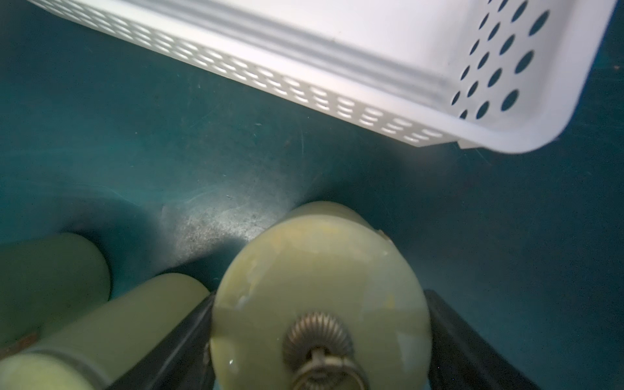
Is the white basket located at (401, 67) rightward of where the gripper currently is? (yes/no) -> Yes
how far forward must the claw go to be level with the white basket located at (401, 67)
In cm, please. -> Something like 11.8 cm.
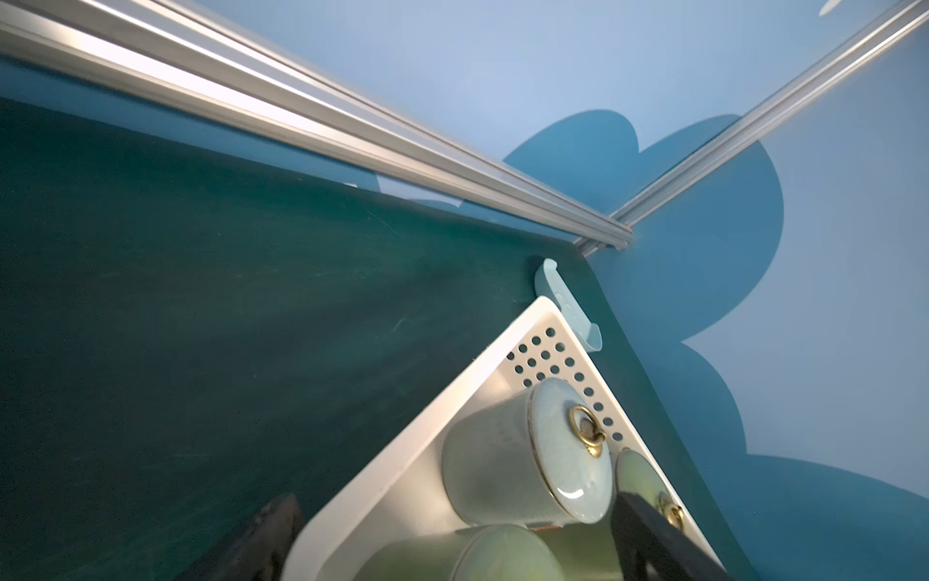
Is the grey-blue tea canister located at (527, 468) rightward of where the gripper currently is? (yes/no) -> Yes
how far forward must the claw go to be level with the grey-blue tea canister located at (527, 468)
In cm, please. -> Something like 5.8 cm.
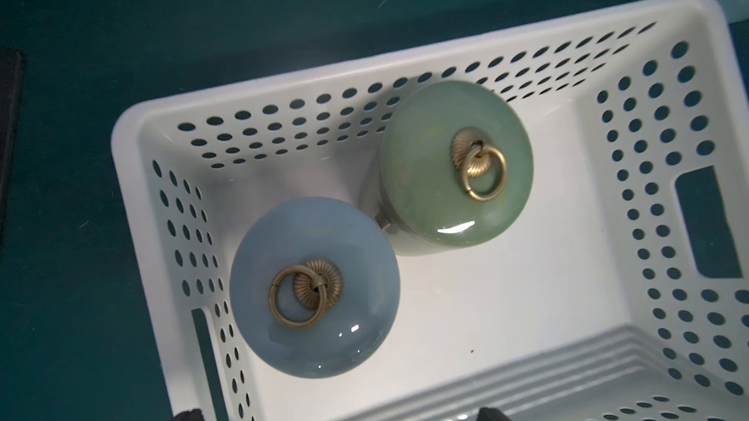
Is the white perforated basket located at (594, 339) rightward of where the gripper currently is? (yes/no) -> Yes
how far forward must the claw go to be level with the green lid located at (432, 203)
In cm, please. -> Something like 6.4 cm.
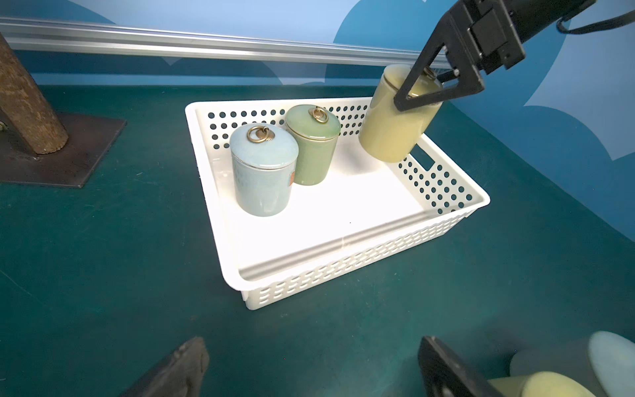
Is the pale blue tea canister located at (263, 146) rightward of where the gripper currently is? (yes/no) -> No
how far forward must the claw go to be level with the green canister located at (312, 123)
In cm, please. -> Something like 24.3 cm.
